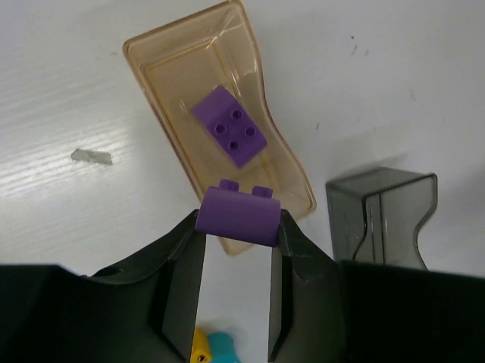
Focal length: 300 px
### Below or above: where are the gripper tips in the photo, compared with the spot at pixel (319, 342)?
Above.

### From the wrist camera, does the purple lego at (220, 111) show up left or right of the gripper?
Left!

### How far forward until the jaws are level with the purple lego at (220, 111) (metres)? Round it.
About 0.11 m.

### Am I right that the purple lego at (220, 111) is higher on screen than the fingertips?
Yes.

